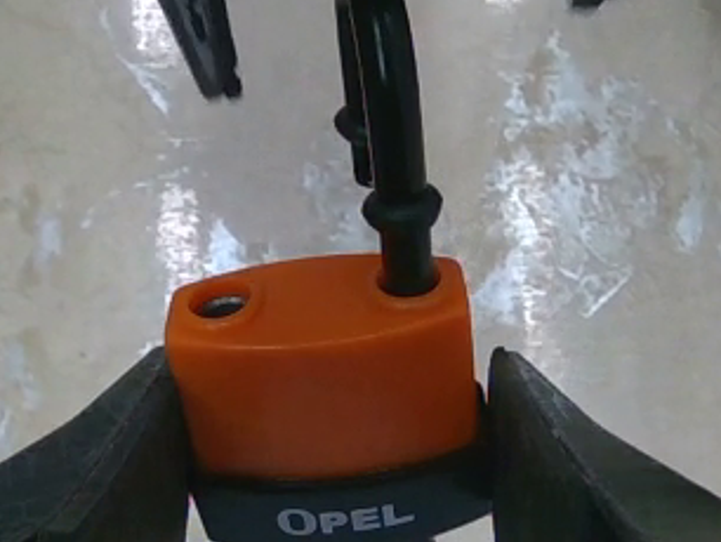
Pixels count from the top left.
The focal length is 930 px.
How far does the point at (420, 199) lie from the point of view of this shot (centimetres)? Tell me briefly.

Depth: 12.1 centimeters.

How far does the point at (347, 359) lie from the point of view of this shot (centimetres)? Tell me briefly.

Depth: 12.3 centimeters.

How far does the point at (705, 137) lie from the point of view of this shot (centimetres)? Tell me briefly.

Depth: 33.1 centimeters.

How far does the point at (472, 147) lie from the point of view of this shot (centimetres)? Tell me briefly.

Depth: 33.7 centimeters.

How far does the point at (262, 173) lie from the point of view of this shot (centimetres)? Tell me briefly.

Depth: 34.3 centimeters.

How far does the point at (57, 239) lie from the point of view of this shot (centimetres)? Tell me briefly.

Depth: 35.1 centimeters.

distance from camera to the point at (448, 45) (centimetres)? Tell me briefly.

About 33.5 centimeters from the camera.

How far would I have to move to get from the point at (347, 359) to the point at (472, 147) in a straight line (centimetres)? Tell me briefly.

Straight line: 22.6 centimeters.

